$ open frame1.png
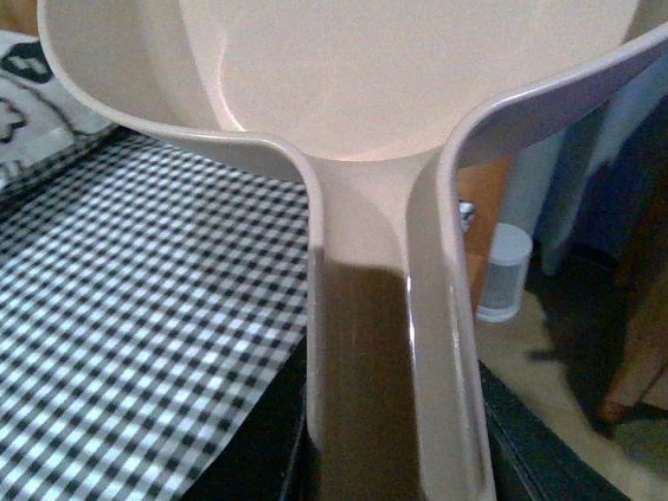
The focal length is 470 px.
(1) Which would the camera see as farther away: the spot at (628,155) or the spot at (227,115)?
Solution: The spot at (628,155) is the more distant one.
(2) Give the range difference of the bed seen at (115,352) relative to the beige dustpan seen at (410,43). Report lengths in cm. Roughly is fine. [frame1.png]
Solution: The bed seen at (115,352) is 23 cm farther back.
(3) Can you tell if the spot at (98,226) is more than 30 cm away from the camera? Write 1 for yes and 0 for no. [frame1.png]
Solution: 1
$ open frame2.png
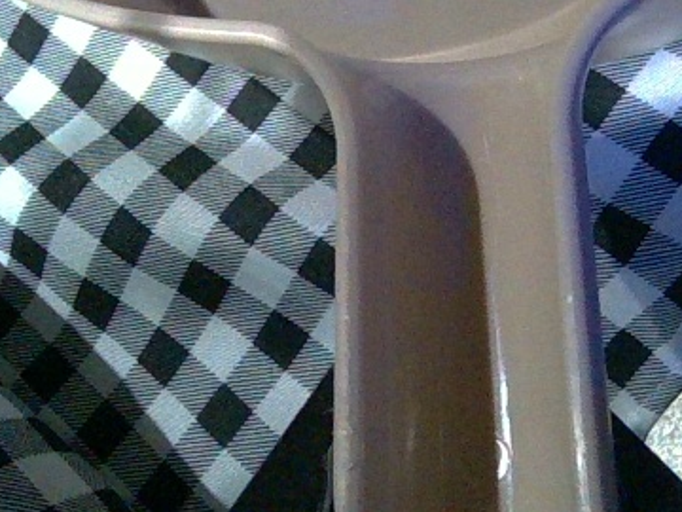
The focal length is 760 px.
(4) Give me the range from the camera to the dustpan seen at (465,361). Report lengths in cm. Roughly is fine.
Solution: That's 9 cm.
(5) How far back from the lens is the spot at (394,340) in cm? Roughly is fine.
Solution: Somewhere near 8 cm.
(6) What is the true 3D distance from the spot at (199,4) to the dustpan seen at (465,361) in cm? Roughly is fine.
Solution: roughly 12 cm
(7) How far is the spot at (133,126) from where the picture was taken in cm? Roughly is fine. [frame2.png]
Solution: Around 18 cm.
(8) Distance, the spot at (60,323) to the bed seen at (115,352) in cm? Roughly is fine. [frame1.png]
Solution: The distance is about 6 cm.
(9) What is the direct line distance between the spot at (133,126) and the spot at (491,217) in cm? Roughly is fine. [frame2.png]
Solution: Just about 11 cm.
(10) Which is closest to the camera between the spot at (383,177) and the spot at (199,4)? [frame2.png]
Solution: The spot at (383,177) sits closer.
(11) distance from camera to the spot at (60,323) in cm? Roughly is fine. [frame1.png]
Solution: Looks like 43 cm.
